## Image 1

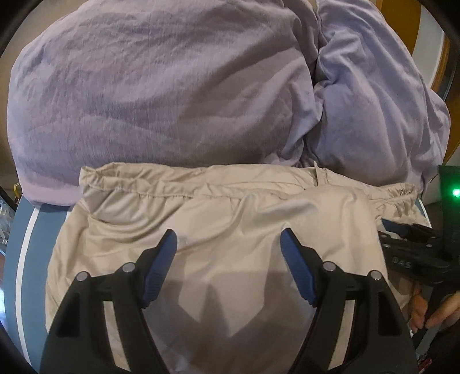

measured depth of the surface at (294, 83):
7.7 inches
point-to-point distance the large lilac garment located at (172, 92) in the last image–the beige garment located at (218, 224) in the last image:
5.2 inches
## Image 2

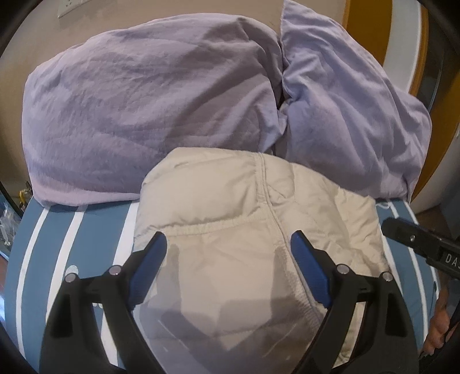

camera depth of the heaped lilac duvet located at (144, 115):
8.2 inches
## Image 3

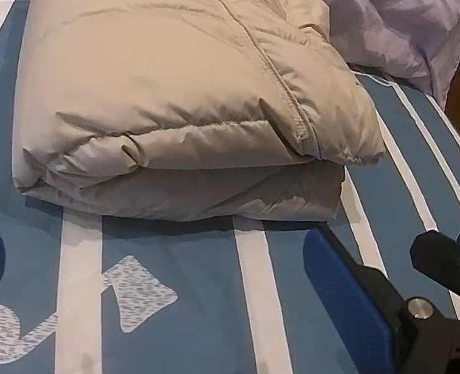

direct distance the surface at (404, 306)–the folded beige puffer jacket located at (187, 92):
6.3 inches
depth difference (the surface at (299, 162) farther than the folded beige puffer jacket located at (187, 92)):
2.5 inches
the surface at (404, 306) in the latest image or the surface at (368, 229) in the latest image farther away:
the surface at (368, 229) in the latest image
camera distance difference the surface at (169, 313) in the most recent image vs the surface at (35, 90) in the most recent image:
1.6 inches
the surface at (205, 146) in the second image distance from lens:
10.2 inches
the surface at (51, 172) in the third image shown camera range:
8.4 inches
